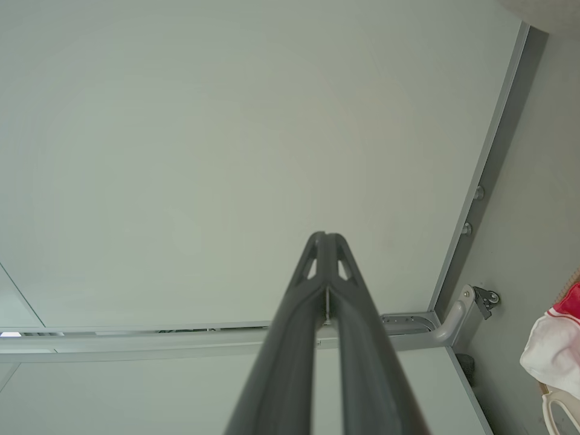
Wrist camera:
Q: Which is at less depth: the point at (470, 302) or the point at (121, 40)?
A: That's the point at (121, 40).
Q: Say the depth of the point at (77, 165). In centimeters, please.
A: Close to 64.2 cm.
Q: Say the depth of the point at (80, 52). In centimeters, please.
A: Somewhere near 53.5 cm.
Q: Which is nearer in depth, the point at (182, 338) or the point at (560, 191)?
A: It's the point at (560, 191).
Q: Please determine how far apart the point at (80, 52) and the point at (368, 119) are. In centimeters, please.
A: Just about 54.2 cm.
